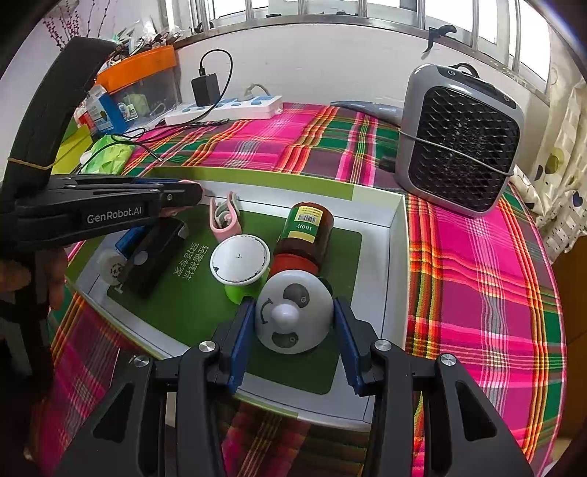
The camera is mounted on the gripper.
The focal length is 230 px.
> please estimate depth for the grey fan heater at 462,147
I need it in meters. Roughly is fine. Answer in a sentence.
The camera is separated from the grey fan heater at 462,147 by 0.13 m.
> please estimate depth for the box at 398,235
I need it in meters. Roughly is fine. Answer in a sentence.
The camera is separated from the box at 398,235 by 0.14 m.
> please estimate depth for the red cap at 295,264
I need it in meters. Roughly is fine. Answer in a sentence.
The camera is separated from the red cap at 295,264 by 0.12 m.
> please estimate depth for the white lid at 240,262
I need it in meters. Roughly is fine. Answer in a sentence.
The camera is separated from the white lid at 240,262 by 0.12 m.
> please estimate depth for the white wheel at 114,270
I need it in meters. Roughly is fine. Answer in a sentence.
The camera is separated from the white wheel at 114,270 by 0.14 m.
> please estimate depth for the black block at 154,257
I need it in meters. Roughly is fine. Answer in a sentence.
The camera is separated from the black block at 154,257 by 0.14 m.
